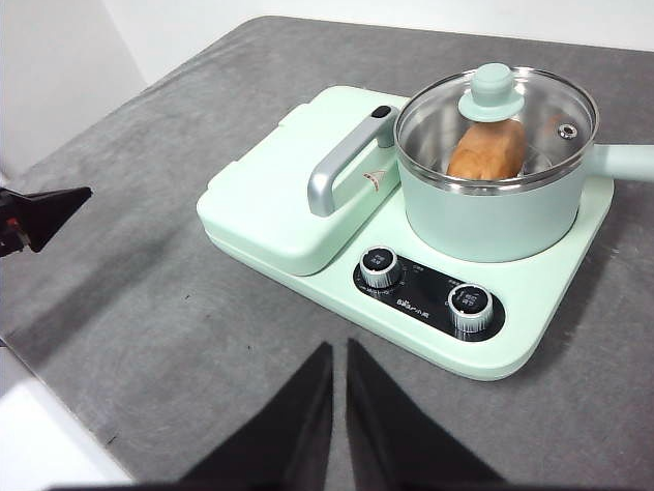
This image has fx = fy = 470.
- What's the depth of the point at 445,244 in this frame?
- 15.8 in.
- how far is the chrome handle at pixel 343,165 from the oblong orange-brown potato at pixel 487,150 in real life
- 4.9 in.
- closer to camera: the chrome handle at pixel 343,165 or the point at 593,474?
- The point at 593,474.
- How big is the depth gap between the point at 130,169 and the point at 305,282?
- 11.8 in.
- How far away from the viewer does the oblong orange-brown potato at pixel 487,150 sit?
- 14.5 in.
